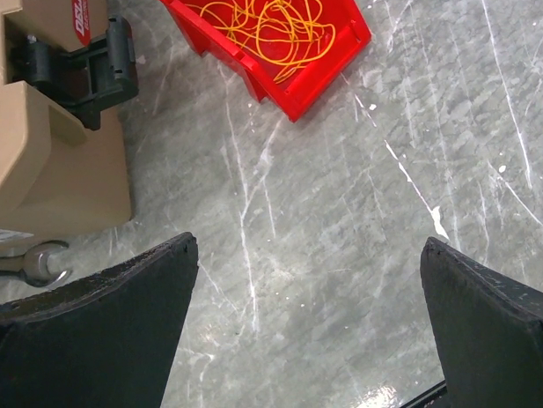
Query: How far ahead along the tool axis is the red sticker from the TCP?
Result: Approximately 269 millimetres.
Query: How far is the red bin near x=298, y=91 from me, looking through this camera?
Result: Approximately 355 millimetres.
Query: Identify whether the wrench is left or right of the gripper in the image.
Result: Left.
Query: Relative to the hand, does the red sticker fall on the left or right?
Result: Left.
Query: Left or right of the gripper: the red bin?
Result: Left.
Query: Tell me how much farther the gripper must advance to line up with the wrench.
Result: Approximately 95 millimetres.
